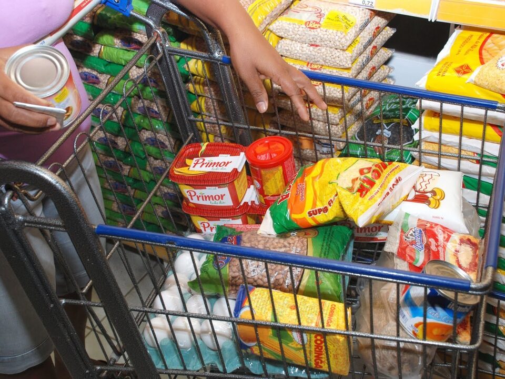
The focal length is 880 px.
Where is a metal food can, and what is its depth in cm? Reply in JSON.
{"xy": [435, 305], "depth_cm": 113.1}
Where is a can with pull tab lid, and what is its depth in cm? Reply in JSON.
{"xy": [46, 78], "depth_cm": 113.2}
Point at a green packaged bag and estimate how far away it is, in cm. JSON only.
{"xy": [279, 273], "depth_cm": 126.3}
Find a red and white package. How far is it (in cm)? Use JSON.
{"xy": [431, 245], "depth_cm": 122.5}
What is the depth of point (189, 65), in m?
1.57
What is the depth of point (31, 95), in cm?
111.5
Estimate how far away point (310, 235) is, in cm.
129.9
